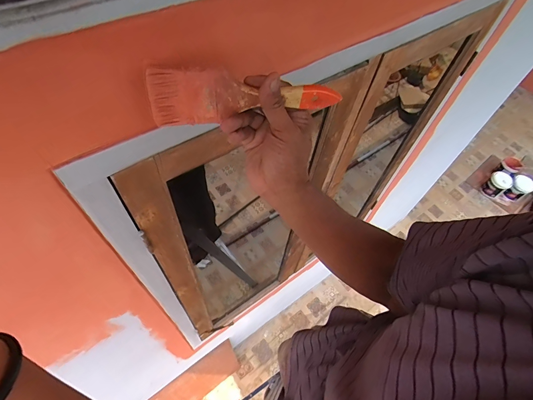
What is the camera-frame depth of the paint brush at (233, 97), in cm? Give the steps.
Opposite edges: (147, 97), (341, 97)
Real size across the line of sight ≈ 21.2 cm
Apparent size = 341 - 147 = 194 px
Focal length ≈ 310 px
Depth = focal length × real size / apparent size = 310 × 21.2 / 194 = 33.9 cm
